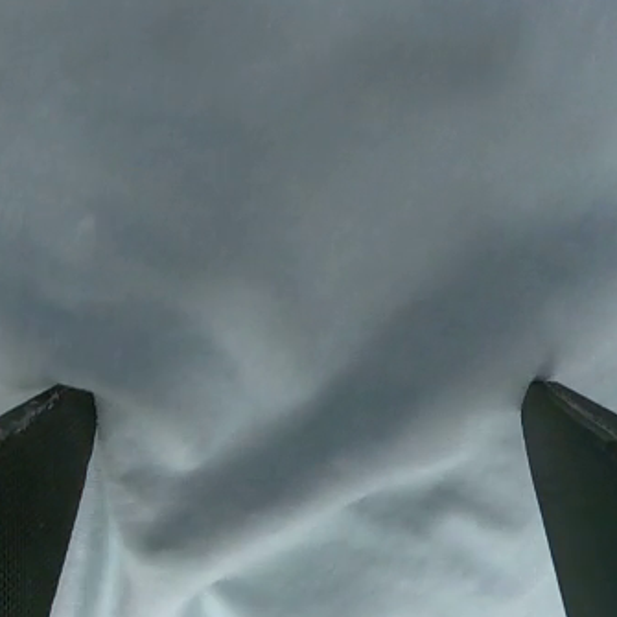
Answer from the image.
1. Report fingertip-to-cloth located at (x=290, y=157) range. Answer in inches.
Looks like 1.9 inches.
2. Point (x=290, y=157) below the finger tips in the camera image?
No.
